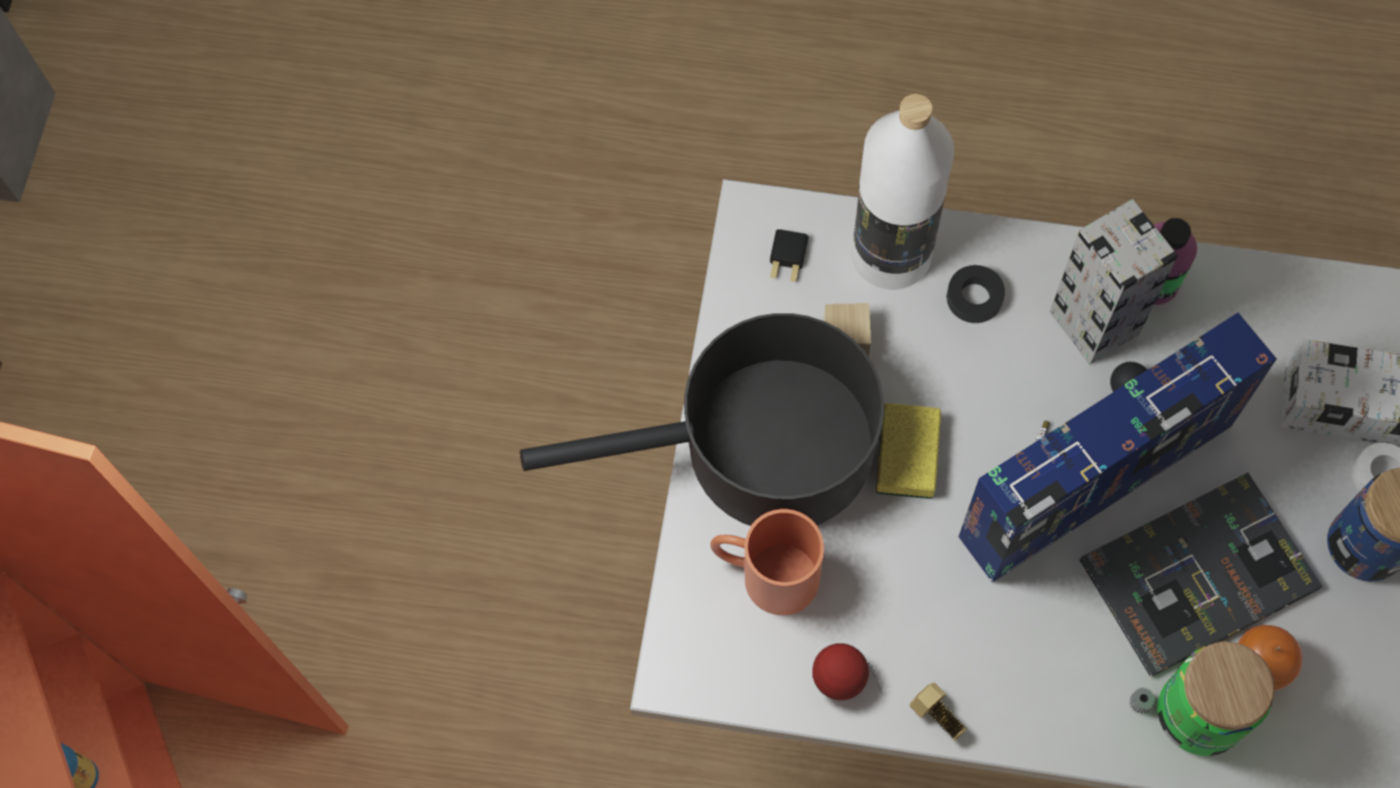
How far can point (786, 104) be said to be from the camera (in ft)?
10.247

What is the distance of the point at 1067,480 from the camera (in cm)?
178.3

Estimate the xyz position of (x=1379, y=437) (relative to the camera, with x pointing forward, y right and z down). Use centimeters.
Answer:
(197.1, 70.5, 4.5)

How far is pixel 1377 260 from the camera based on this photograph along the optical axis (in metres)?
2.997

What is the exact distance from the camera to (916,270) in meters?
2.033

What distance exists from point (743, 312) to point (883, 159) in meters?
0.289

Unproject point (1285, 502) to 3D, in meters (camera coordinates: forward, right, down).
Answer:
(1.964, 0.606, 0.112)

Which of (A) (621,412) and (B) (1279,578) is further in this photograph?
(A) (621,412)

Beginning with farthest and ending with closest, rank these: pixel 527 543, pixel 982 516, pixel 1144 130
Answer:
pixel 1144 130, pixel 527 543, pixel 982 516

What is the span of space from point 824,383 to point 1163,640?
437mm

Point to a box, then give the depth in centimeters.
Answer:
(1111,281), 186.3 centimeters

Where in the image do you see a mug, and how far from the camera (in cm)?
(779,559), 194.8 cm

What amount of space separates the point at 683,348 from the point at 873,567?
1.067m

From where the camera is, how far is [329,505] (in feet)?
9.445

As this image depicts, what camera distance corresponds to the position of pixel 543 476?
2889 millimetres

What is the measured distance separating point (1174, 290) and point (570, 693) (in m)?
1.152

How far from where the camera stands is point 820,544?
72.59 inches

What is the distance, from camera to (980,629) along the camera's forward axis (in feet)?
6.300
